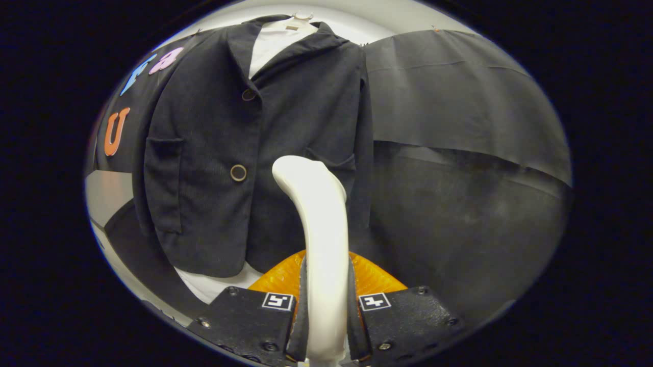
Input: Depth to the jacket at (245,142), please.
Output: Roughly 17.8 centimetres
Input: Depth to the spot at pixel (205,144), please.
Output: Roughly 15.1 centimetres
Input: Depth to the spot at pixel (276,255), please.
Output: Roughly 21.9 centimetres
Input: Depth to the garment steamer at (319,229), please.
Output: Roughly 11.6 centimetres
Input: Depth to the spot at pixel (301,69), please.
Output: Roughly 19.0 centimetres
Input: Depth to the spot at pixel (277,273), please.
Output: Roughly 9.3 centimetres
